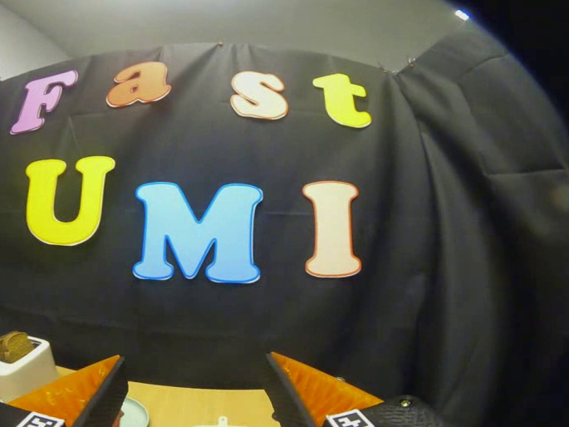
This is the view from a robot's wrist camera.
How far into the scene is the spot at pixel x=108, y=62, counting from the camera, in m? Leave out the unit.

0.817

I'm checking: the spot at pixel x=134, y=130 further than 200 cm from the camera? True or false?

False

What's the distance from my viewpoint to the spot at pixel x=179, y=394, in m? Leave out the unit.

0.563

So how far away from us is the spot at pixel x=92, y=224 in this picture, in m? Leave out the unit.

0.677

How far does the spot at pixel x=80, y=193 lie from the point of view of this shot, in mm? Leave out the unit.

690

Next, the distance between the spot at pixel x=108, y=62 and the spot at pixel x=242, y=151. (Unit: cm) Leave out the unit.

77.9

